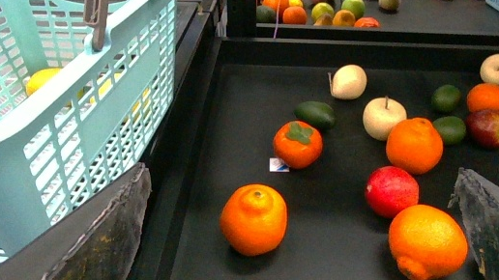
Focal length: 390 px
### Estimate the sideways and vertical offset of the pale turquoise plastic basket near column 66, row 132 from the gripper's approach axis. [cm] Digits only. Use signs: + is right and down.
-15.8, 9.4

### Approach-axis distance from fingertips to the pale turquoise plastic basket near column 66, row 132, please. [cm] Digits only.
15.6

